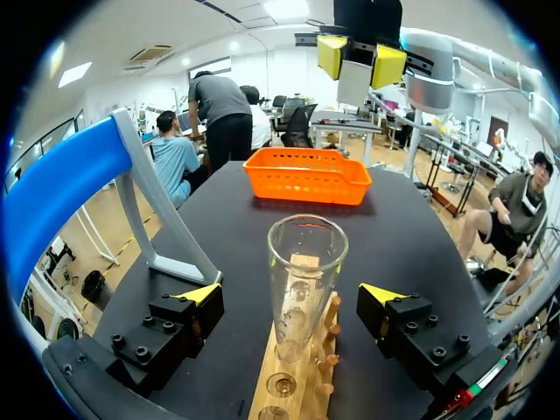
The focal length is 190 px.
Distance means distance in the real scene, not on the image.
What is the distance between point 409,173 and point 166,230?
2553 mm

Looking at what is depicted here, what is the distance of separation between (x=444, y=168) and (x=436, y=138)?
1850 millimetres

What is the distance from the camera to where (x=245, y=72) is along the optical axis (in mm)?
3903

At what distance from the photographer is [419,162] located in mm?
3010

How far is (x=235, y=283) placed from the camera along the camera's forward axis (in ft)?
0.874

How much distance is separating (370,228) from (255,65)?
18.144 feet

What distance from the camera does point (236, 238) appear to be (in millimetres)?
346

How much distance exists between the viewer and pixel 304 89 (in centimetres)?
404.7

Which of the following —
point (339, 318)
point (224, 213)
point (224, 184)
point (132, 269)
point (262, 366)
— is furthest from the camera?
point (224, 184)

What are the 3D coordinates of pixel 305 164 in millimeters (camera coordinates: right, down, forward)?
(48, -157, 516)

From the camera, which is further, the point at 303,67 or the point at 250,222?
the point at 303,67

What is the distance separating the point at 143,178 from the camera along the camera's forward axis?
150 mm

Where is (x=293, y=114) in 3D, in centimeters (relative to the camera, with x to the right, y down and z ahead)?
(3.3, -78.0, 123.1)

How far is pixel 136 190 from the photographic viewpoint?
2331 millimetres

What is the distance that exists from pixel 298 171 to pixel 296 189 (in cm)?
4.9

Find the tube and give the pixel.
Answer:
[304, 279]

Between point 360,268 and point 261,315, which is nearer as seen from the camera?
point 261,315

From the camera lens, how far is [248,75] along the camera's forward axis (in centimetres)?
396.2
